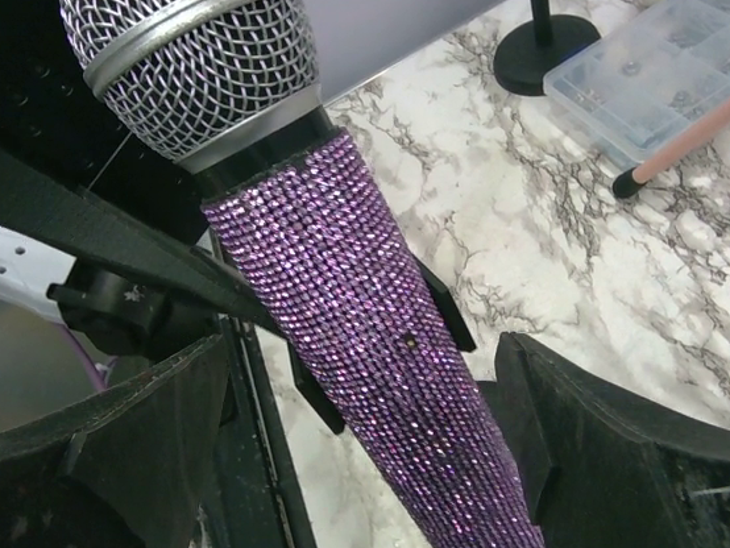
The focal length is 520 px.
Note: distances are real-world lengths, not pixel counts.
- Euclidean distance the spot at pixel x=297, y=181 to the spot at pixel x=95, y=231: 7.0 cm
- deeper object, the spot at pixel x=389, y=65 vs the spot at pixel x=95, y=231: The spot at pixel x=389, y=65
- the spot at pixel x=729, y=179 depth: 39.7 cm
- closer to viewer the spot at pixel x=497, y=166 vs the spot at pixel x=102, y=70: The spot at pixel x=102, y=70
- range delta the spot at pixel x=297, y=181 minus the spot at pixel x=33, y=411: -44.2 cm
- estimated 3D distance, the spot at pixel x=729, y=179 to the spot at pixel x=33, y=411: 69.8 cm
